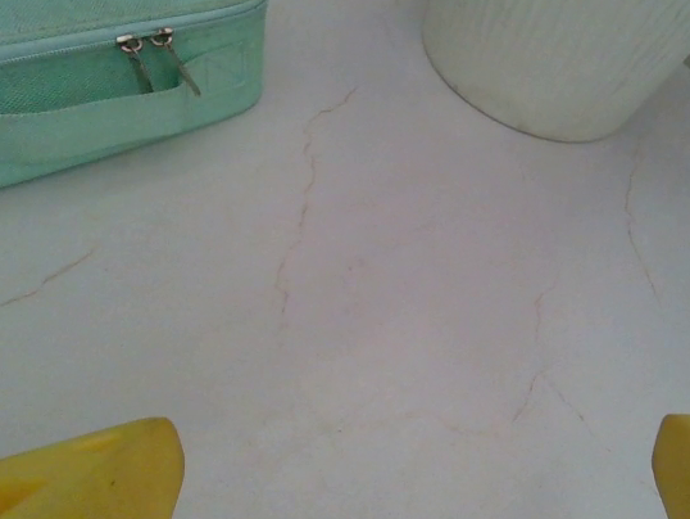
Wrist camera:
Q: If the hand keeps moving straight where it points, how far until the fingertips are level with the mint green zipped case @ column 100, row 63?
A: 20 centimetres
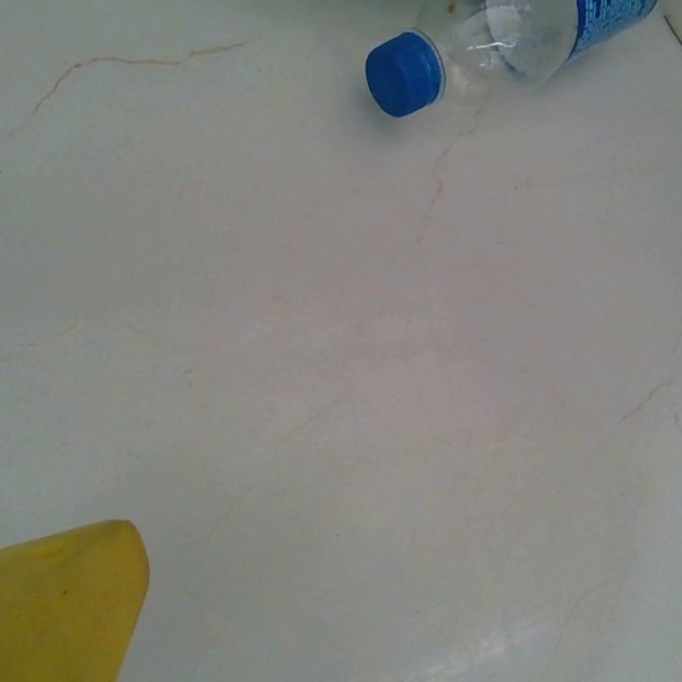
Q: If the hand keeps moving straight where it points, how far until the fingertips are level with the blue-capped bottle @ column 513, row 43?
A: 23 centimetres
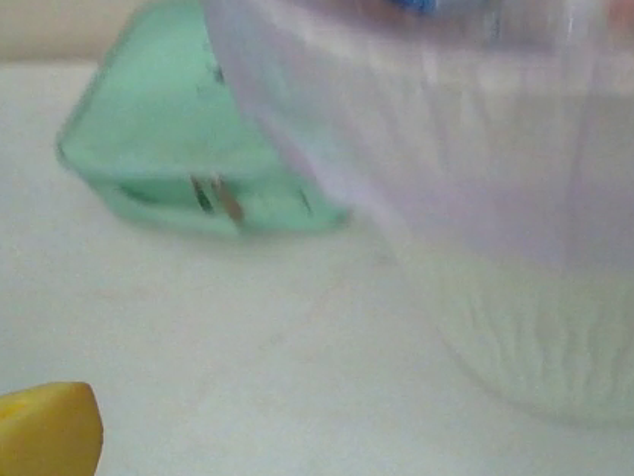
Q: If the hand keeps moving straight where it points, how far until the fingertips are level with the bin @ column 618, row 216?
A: 6 centimetres
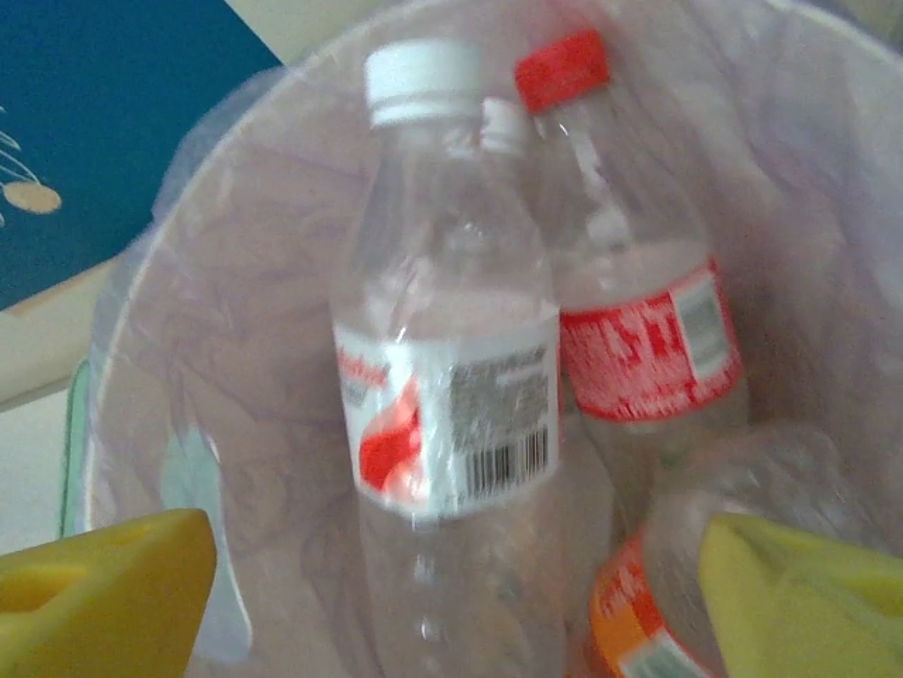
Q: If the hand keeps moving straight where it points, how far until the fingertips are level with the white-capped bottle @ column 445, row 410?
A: 5 centimetres
